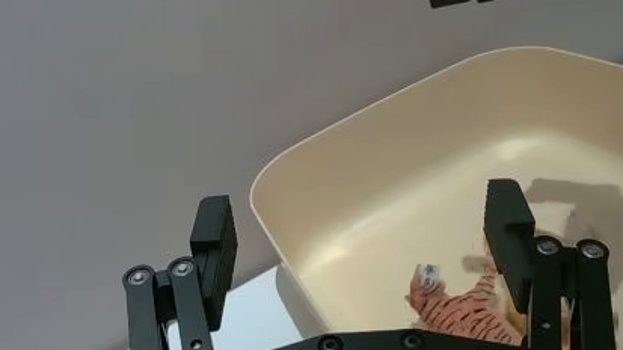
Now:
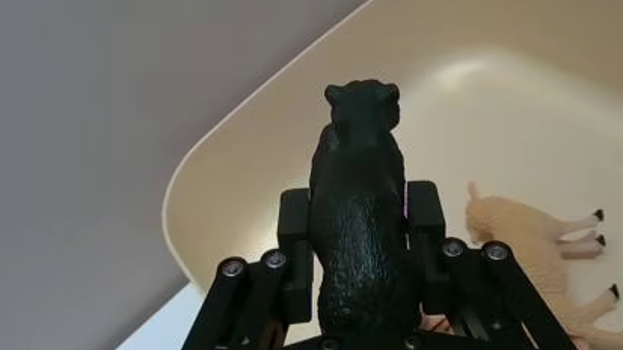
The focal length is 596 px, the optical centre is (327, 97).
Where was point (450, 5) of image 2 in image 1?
[511, 87]
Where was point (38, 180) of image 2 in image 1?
[168, 154]
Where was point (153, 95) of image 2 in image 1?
[261, 111]
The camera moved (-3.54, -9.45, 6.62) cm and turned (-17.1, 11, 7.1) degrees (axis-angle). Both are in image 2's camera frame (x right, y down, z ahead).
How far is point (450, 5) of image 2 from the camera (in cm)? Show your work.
Same point in image 1: (511, 87)
Lens distortion: small
With the camera's turn undone = (511, 87) rotated by (17.1, -11, -7.1) degrees = (384, -110)
Shift in y = -110 - 5 = -115 px
Pixels from centre = -110 - 97 = -207 px
Depth = (focal length · move down - pixels from centre · move ahead) / shift = (596 · (-9.45) - (-207) · 6.62) / (-115) = (-5632.2 - (-1370.34)) / (-115) = -4261.86 / (-115) = 37.1 cm
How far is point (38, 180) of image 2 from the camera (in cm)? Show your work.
Same point in image 1: (168, 154)
Lens distortion: small
With the camera's turn undone = (168, 154) rotated by (17.1, -11, -7.1) degrees = (32, 1)
Shift in y = 1 - 180 = -179 px
Pixels from centre = 1 - 97 = -96 px
Depth = (focal length · move down - pixels from centre · move ahead) / shift = (596 · (-9.45) - (-96) · 6.62) / (-179) = (-5632.2 - (-635.52)) / (-179) = -4996.68 / (-179) = 27.9 cm
